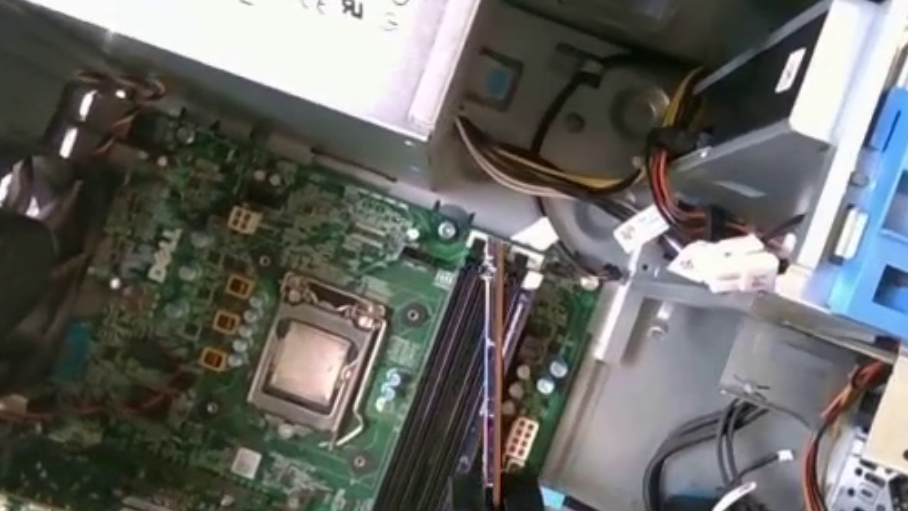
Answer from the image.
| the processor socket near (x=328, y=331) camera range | 33.8 centimetres. |
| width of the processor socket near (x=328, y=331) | 4.8 centimetres. |
